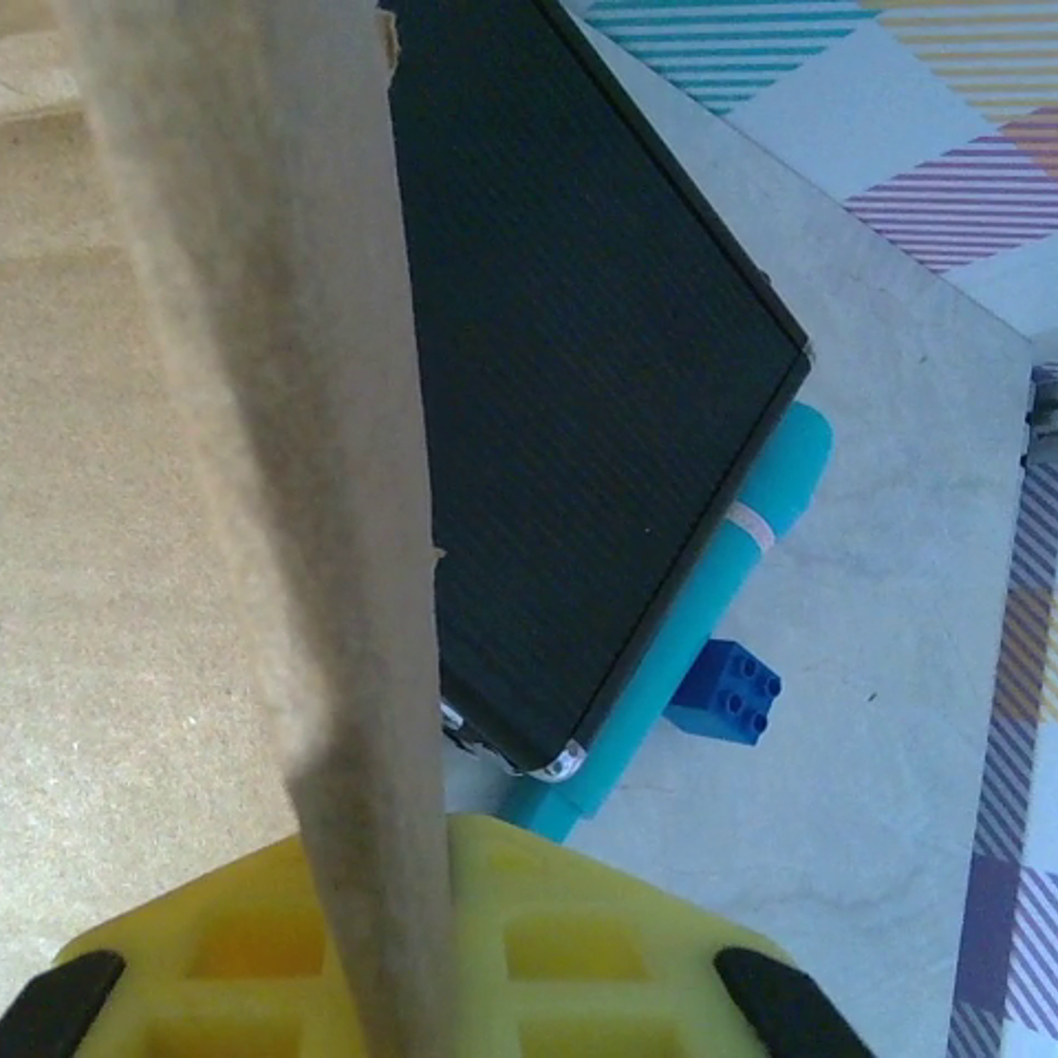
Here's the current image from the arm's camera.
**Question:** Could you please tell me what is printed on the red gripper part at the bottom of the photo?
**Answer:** The gripper part is yellow, with no visible print.

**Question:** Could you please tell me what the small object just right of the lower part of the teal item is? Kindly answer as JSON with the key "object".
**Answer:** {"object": "blue toy building brick"}

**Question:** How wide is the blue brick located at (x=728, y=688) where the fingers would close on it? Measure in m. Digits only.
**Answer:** 0.038

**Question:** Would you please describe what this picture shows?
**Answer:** A cardboard box partly blocks the view of a dark, ridged case lying on a pale surface beside a teal marker-like object and a blue toy brick, with a colourful patterned cloth around the edge and yellow gripper parts at the bottom.

